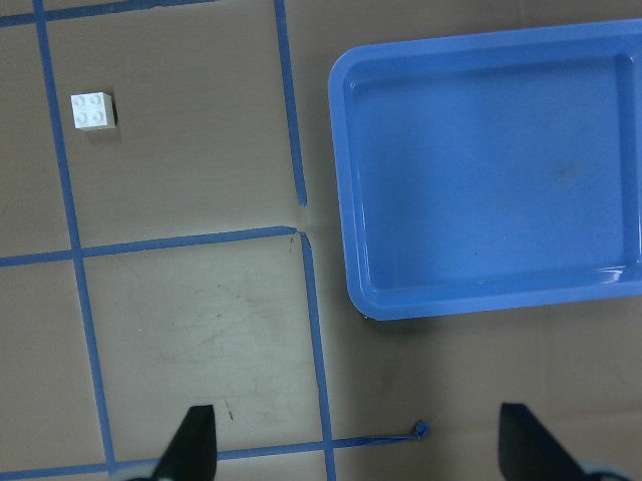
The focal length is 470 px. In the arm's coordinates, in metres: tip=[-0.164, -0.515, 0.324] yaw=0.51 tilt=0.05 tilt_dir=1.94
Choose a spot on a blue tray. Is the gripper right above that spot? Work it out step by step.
Blue tray: at (487, 147)
Going straight down, the gripper lands at: (335, 278)
Offset right in the image ≈ 0.157 m
Offset up in the image ≈ 0.132 m
Image right, in the arm's axes = (cos(yaw), sin(yaw)) = (cos(0.51), sin(0.51)) = (0.873, 0.488)
Image up, in the arm's axes = (-sin(yaw), cos(yaw)) = (-0.488, 0.873)
Move = offset right × image right + offset up × image up = 0.157 × (0.873, 0.488) + 0.132 × (-0.488, 0.873) = (0.073, 0.192) m
New position = tip + move = (-0.164, -0.515) + (0.073, 0.192) = (-0.091, -0.323) m
Distance to move = √(0.073² + 0.192²) = 0.205 m
Lined up (within 0.02 m)? 0.205 ≥ 0.02, so no
